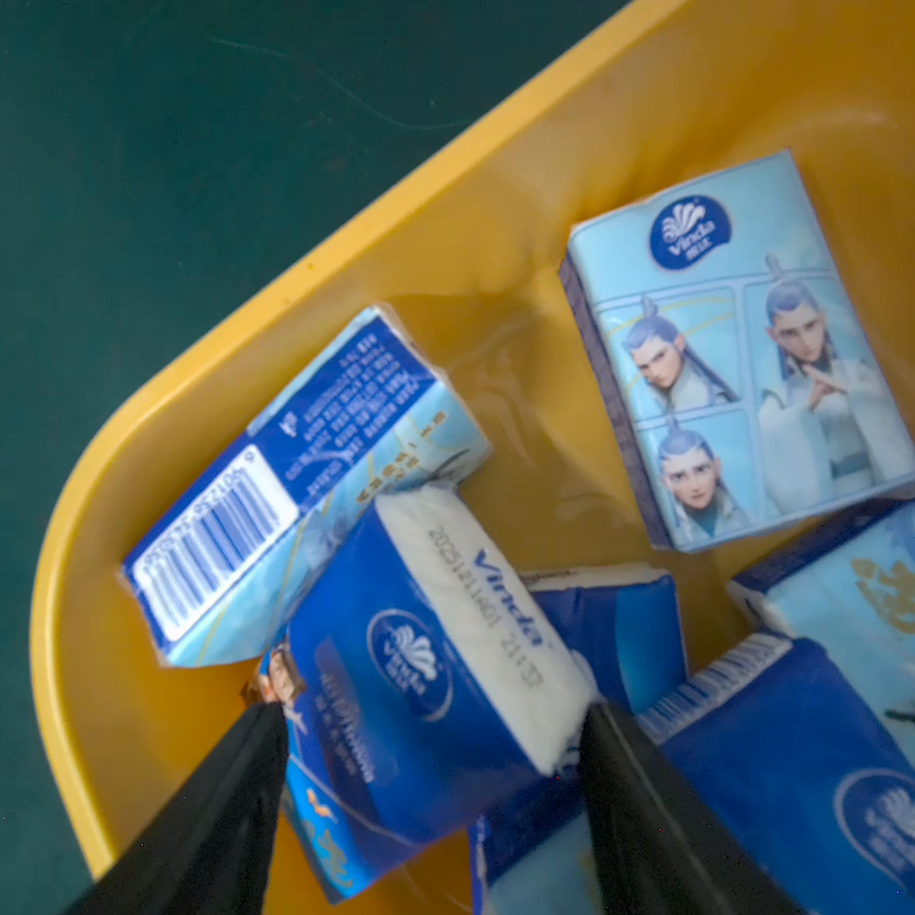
Q1. Spatially speaking, is the yellow-orange plastic tub at 78,674 on the right-hand side of the gripper?
(A) Yes
(B) No
A1. (B) No

Q2. For the gripper to avoid the dark blue tissue packet at 410,698, is the correct image-space direction down or up?
(A) up
(B) down
A2. (B) down

Q3. In the picture, would the yellow-orange plastic tub at 78,674 be moved right or left to get to the dark blue tissue packet at 410,698?
(A) right
(B) left
A3. (A) right

